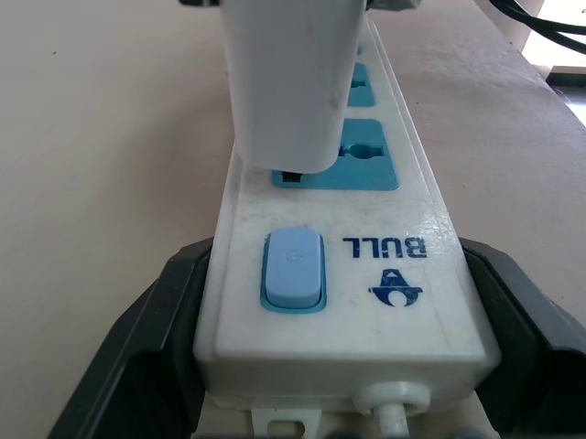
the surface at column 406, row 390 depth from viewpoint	3 in
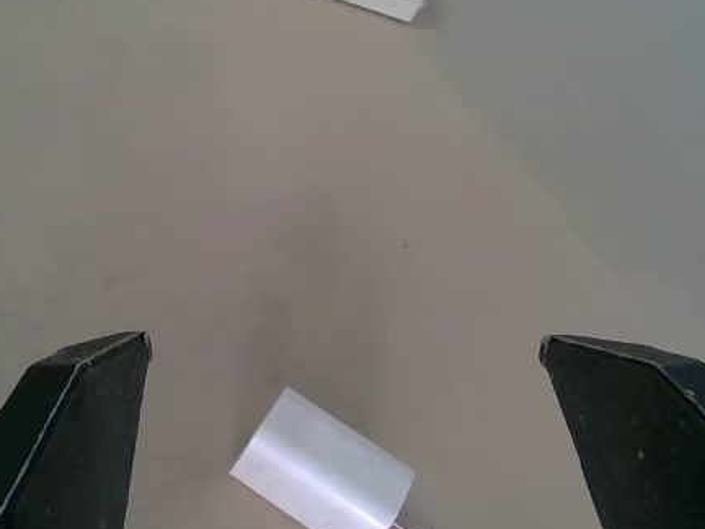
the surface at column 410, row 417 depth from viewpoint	9 in
